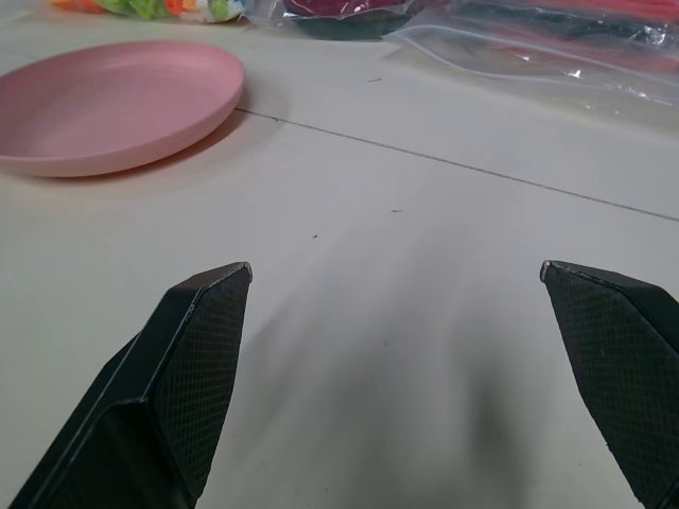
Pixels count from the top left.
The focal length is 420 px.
Is it the spot at pixel <204, 327> or the spot at pixel <85, 80> that's farther from the camera? Answer: spot at pixel <85, 80>
Find the real distance, not the image one, between the spot at pixel <270, 315> and the spot at pixel <362, 339>. Measure in centimetres. Just the number. Answer: 4.1
does the spot at pixel <362, 339> sit closer to the lens than the spot at pixel <654, 462> does Answer: no
depth check: the spot at pixel <354, 17> beyond the spot at pixel <202, 374>? Answer: yes
What distance separates the spot at pixel <270, 315> from the camera? Measure in centimetres. Just the number. Answer: 17.9
